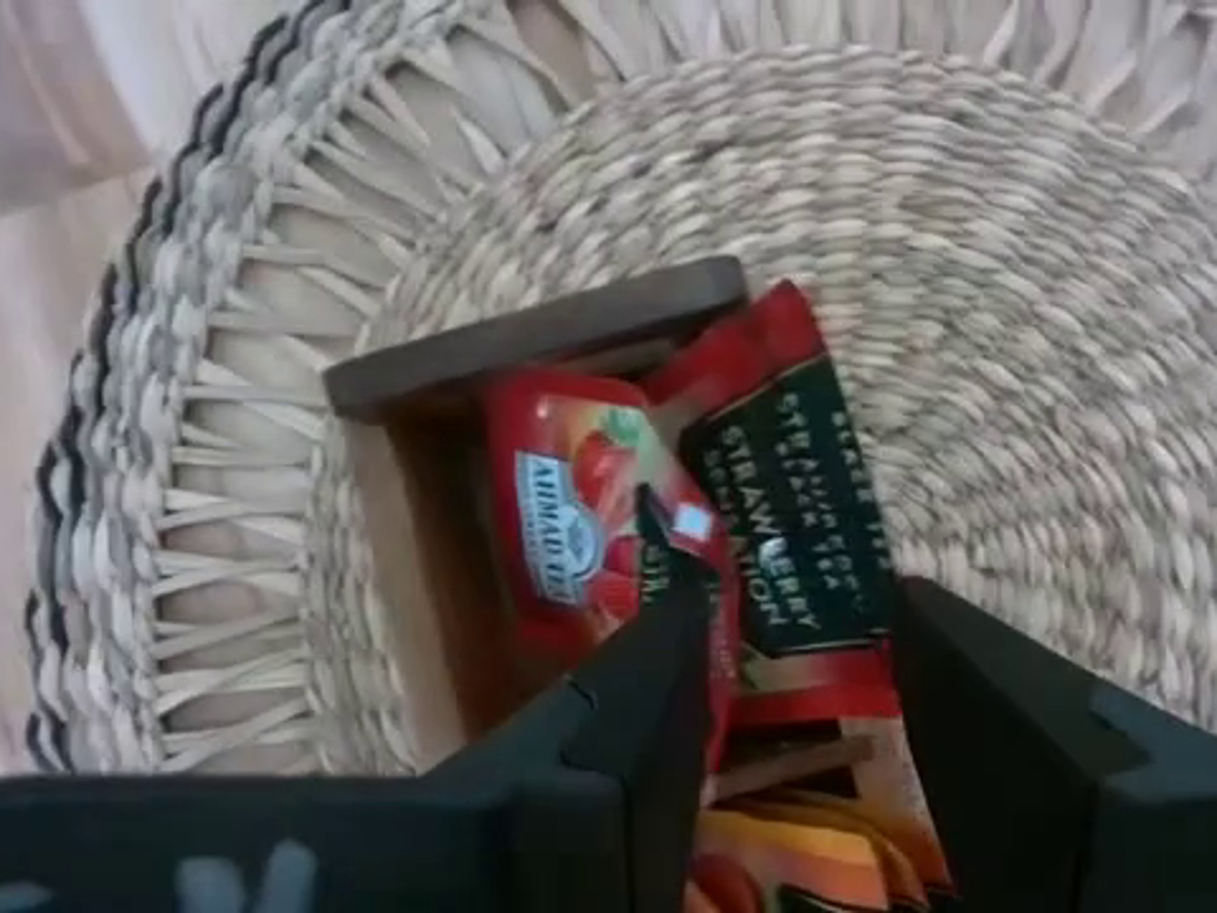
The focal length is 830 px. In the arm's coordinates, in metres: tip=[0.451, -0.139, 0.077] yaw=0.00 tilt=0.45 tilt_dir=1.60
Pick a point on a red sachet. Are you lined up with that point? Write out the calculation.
Red sachet: at (759, 483)
Where the gripper would land: (793, 592)
Gap right in the image ~ -0.006 m
Gap up in the image ~ 0.016 m
Image right, in the arm's axes = (cos(yaw), sin(yaw)) = (cos(0.00), sin(0.00)) = (1.000, 0.000)
Image up, in the arm's axes = (-sin(yaw), cos(yaw)) = (0.000, 1.000)
Move = gap right * image right + gap up * image up = -0.006 * (1.000, 0.000) + 0.016 * (0.000, 1.000) = (-0.006, 0.016) m
Target = tip + move = (0.451, -0.139) + (-0.006, 0.016) = (0.445, -0.123) m
Distance to move = sqrt((-0.006)**2 + 0.016**2) = 0.017 m
Lined up (within 0.02 m)? 0.017 < 0.02, so yes
